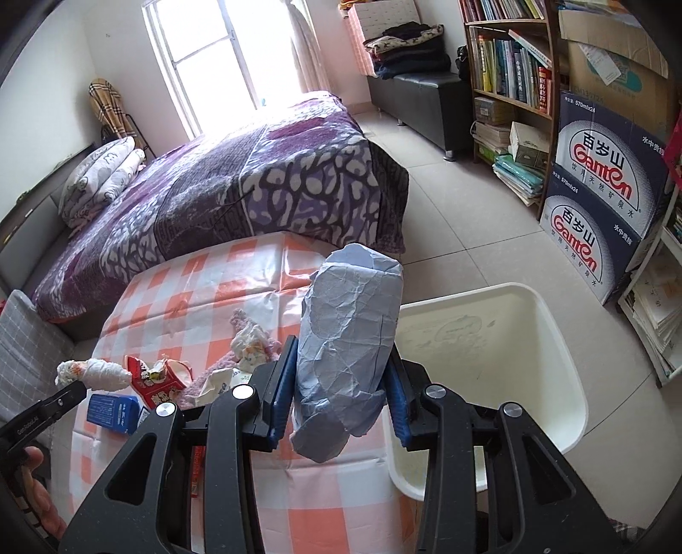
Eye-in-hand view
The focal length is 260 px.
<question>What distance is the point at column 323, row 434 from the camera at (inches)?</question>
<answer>Maybe 3.4 in.</answer>
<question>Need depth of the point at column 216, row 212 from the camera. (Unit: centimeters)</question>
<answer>Close to 50.9 cm.</answer>
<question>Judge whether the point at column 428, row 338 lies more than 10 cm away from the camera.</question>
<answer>yes</answer>
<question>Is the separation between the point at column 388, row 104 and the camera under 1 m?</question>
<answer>no</answer>
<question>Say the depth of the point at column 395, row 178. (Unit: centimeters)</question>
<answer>Maybe 52.3 cm.</answer>
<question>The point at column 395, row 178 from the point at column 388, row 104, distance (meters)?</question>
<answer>approx 1.490 m</answer>
